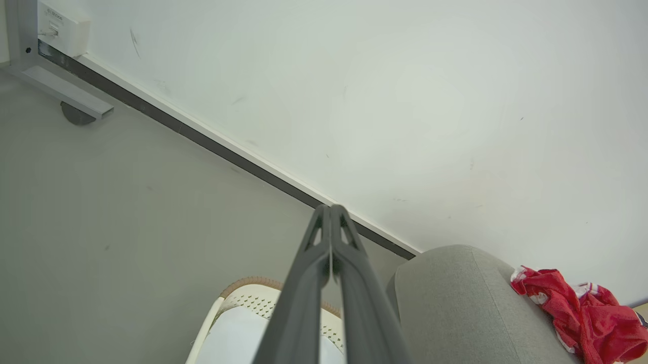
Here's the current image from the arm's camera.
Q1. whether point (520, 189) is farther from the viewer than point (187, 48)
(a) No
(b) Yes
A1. b

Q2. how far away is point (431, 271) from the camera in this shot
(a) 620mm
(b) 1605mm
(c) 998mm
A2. a

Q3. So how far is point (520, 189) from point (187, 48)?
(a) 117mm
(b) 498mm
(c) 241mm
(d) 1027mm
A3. d

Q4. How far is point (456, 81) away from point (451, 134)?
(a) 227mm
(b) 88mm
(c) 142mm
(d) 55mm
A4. c

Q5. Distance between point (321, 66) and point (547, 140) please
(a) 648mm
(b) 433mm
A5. a

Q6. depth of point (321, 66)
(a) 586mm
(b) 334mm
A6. a

